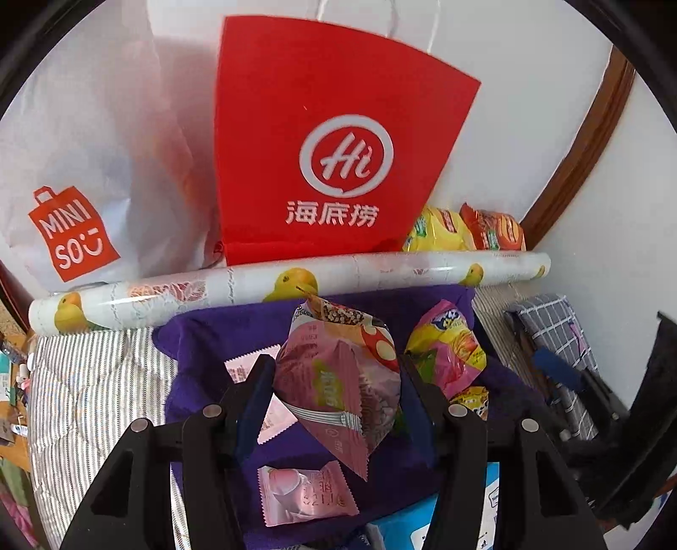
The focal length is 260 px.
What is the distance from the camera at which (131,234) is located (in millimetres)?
167

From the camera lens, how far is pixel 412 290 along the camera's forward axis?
0.292 meters

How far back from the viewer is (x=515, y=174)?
0.402 metres

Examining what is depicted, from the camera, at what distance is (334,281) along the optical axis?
0.251 metres

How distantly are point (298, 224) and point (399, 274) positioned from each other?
119 mm

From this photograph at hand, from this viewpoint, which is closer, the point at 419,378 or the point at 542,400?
the point at 419,378

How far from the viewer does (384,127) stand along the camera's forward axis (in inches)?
7.25

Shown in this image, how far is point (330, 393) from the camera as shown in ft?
0.316

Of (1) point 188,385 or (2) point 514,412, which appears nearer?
(1) point 188,385

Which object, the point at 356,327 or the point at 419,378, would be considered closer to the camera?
the point at 419,378

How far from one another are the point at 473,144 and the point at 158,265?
0.473 meters

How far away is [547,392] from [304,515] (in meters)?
0.366

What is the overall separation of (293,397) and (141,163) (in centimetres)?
19.3

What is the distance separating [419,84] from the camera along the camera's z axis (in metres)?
0.152

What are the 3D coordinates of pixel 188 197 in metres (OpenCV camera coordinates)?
(-0.141, -0.094, 0.211)

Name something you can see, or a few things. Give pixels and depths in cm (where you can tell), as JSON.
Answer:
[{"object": "purple cloth", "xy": [203, 343], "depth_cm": 20.8}, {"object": "pink snack packet", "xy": [338, 380], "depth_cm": 9.7}, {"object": "red paper bag", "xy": [334, 148], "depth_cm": 19.3}, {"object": "yellow crisp bag", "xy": [440, 230], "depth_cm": 36.5}, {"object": "striped bed cover", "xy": [85, 380]}, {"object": "orange crisp bag", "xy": [495, 230], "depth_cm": 42.8}]

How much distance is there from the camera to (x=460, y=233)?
388mm

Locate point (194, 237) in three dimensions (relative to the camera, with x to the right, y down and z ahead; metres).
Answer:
(-0.148, -0.060, 0.242)
